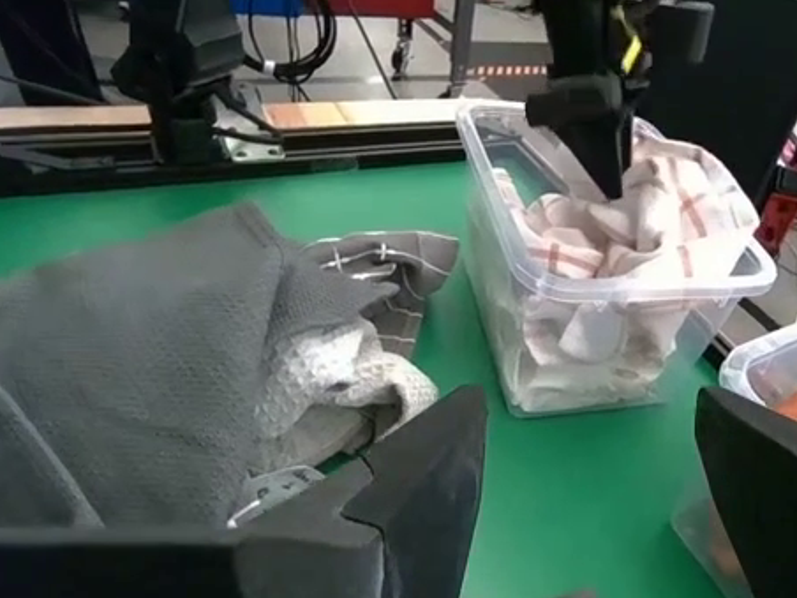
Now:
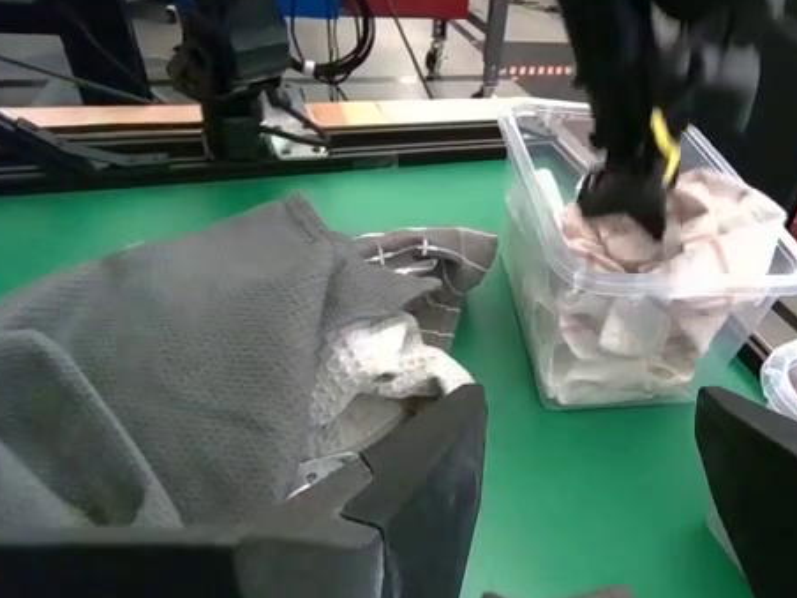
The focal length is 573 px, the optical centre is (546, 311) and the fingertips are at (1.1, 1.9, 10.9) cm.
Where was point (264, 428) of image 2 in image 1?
[205, 444]
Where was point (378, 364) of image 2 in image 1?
[331, 373]
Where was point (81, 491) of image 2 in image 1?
[4, 519]
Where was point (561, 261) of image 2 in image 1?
[523, 268]
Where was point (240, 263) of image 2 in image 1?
[183, 272]
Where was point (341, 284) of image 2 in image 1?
[292, 292]
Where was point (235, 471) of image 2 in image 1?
[175, 491]
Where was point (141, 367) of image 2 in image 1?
[74, 384]
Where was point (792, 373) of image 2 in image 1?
[752, 372]
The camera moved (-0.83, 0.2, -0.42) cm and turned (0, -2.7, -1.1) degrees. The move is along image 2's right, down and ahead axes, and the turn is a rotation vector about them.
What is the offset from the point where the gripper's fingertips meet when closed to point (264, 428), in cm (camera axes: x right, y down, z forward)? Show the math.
Same point in image 1: (205, 444)
Lens distortion: small
Corrected for the turn = (205, 444) rotated by (0, 2.7, 1.1) degrees = (238, 434)
Disparity in x = 238 − 264 = -26 px
Pixels from centre = 238 − 546 = -308 px
Depth = (focal length × move right − pixels from centre × move ahead) ÷ disparity = (573 × (-0.83) − (-308) × (-0.42)) ÷ (-26) = (-475.59 − 129.36) ÷ (-26) = -604.95 ÷ (-26) = 23.3 cm
Right of the camera = (x − centre x) × depth ÷ focal length = (264 − 546) × 23.3 ÷ 573 = -11.5 cm
Down from the camera = (y − centre y) × depth ÷ focal length = (428 − 311) × 23.3 ÷ 573 = 4.8 cm
Offset = (right, down, depth) − fingertips = (-11.5, 4.8, 23.3) − (1.1, 1.9, 10.9) = (-12.6, 2.9, 12.4) cm
Is that point where the fingertips would close? no
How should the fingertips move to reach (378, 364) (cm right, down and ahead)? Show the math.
Same point in image 1: (331, 373)
Lens distortion: small
Corrected for the turn = (331, 373) rotated by (0, 2.7, 1.1) degrees = (360, 368)
Disparity in x = 360 − 378 = -18 px
Pixels from centre = 360 − 546 = -186 px
Depth = (focal length × move right − pixels from centre × move ahead) ÷ disparity = (573 × (-0.83) − (-186) × (-0.42)) ÷ (-18) = (-475.59 − 78.12) ÷ (-18) = -553.71 ÷ (-18) = 30.8 cm
Right of the camera = (x − centre x) × depth ÷ focal length = (378 − 546) × 30.8 ÷ 573 = -9.0 cm
Down from the camera = (y − centre y) × depth ÷ focal length = (364 − 311) × 30.8 ÷ 573 = 2.8 cm
Offset = (right, down, depth) − fingertips = (-9.0, 2.8, 30.8) − (1.1, 1.9, 10.9) = (-10.1, 0.9, 19.9) cm
Is that point where the fingertips would close? no
